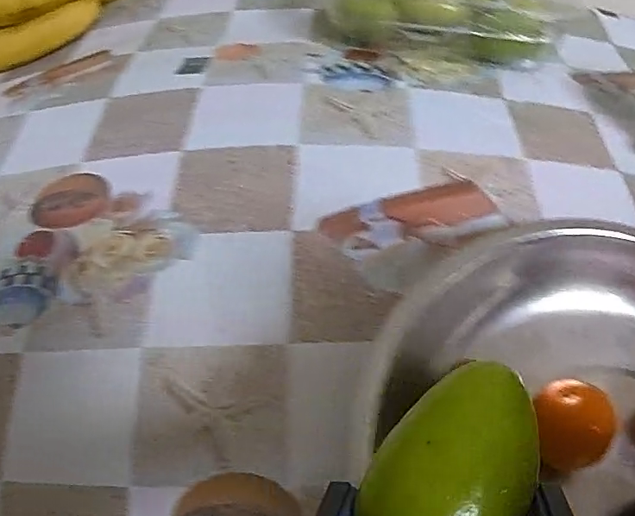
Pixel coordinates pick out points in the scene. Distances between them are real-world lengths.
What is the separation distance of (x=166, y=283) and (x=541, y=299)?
177 mm

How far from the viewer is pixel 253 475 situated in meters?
0.193

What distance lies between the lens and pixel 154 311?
0.239 metres

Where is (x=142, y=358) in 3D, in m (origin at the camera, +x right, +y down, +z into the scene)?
(-0.079, 0.041, 0.225)

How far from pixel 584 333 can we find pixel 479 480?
0.159m

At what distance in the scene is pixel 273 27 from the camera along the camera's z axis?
393 mm

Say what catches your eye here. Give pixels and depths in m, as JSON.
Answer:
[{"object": "steel bowl", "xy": [610, 259], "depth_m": 0.225}, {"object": "table", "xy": [222, 164], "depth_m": 0.294}, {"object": "green mango", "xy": [448, 479], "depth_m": 0.094}]

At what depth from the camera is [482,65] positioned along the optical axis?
361 millimetres

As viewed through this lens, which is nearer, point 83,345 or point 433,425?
point 433,425

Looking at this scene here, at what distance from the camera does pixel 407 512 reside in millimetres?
93

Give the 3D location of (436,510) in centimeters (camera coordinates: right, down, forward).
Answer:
(2.2, 4.8, 9.1)

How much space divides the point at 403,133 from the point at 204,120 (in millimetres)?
121

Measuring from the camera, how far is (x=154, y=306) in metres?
0.240

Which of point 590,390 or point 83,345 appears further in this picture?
point 83,345

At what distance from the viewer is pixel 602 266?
0.745ft

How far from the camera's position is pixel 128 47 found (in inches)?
15.22

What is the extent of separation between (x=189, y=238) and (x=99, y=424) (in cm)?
10.0

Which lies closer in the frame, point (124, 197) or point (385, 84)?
point (124, 197)
